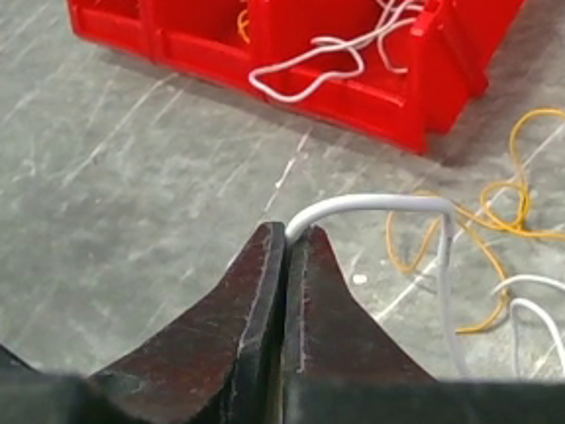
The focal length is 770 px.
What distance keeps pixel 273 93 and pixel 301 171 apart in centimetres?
6.8

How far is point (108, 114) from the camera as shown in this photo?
60.9 cm

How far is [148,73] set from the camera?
0.606 meters

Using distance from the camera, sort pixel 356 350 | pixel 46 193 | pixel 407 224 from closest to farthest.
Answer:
1. pixel 356 350
2. pixel 407 224
3. pixel 46 193

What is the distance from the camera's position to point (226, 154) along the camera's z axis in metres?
0.518

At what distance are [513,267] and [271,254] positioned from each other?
10.76 inches

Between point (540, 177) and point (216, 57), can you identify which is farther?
point (216, 57)

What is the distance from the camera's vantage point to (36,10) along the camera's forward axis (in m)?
0.758

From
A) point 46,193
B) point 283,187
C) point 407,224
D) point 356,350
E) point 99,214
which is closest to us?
point 356,350

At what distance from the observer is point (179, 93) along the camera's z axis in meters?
0.575

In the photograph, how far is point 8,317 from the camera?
0.560 meters

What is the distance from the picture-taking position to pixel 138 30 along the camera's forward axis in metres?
0.558

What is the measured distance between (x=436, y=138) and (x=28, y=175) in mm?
353

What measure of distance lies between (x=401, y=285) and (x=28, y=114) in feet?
1.344

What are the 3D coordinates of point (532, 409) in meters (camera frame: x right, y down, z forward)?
(0.011, 0.008, 0.033)

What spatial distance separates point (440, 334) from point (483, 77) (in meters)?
0.143

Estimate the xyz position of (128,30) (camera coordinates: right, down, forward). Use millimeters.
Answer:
(-114, -135, 568)

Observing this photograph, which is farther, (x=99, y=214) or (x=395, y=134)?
(x=99, y=214)

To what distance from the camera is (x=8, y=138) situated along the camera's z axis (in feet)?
2.209

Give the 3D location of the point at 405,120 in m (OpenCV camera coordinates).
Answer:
(0.064, -0.048, 0.397)

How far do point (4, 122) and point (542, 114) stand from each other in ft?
1.574

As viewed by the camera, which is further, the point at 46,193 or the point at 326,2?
the point at 46,193

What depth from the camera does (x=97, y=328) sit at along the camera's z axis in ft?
1.668
